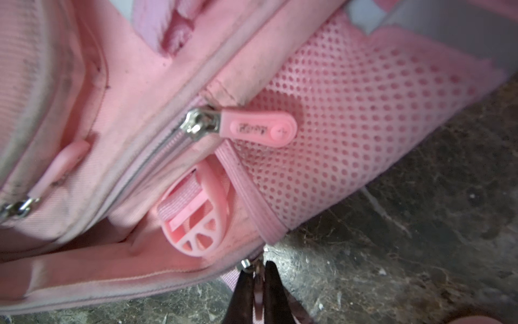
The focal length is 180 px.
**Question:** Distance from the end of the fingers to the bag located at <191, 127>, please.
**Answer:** about 7.4 centimeters

